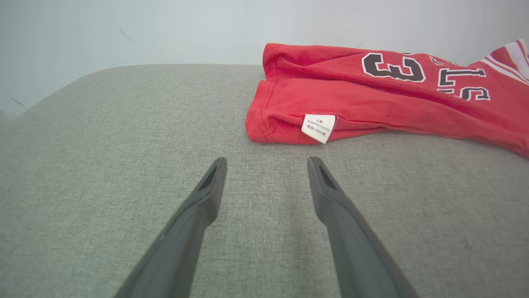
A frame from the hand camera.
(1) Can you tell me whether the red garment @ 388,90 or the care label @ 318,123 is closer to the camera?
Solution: the care label
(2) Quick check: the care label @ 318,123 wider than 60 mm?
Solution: no
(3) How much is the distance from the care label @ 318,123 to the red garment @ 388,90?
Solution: 122 mm
